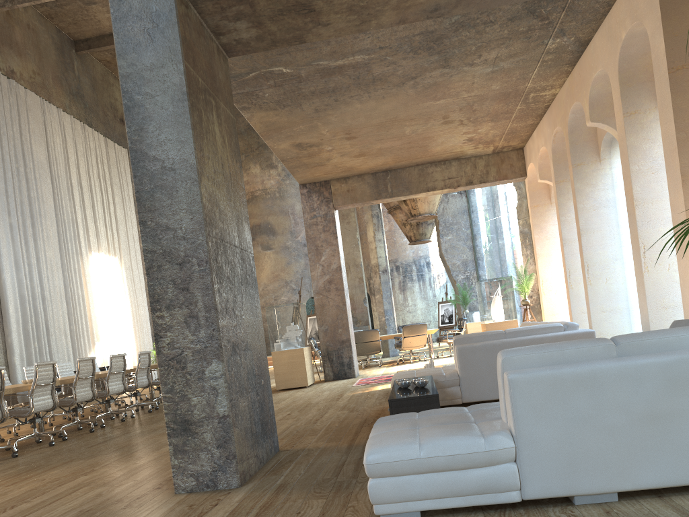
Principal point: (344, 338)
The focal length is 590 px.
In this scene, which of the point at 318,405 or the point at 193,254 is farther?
the point at 318,405

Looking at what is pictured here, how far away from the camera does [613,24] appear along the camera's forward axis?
6.10 metres

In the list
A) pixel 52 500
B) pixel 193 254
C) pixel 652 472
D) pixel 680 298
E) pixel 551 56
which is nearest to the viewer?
pixel 652 472

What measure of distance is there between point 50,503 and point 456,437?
293cm

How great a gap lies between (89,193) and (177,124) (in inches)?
668

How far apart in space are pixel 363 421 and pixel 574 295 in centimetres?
487

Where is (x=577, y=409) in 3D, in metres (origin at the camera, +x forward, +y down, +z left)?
(2.61, 0.31, -1.03)

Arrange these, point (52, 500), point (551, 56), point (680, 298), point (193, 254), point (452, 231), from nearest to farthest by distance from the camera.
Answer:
point (193, 254) < point (52, 500) < point (680, 298) < point (551, 56) < point (452, 231)

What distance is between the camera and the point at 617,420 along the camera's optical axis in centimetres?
259

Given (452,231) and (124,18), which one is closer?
(124,18)

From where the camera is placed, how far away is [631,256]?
90.7 feet

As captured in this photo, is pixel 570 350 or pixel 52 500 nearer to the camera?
pixel 570 350

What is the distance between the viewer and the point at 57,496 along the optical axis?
424 centimetres

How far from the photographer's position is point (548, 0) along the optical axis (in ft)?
18.9

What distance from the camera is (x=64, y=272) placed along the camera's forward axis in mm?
16928

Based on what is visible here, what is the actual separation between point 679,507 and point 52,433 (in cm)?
708

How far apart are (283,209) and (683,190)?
2142 cm

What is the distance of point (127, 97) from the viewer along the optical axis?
3813 millimetres

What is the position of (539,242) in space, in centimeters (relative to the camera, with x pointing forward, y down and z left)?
(1102, -180, -364)

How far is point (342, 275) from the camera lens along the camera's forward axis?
11.4 metres

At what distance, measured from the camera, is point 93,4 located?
1762 centimetres

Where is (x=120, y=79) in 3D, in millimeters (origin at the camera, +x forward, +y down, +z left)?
(3813, -1672, 1443)

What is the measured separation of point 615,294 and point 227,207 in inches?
235
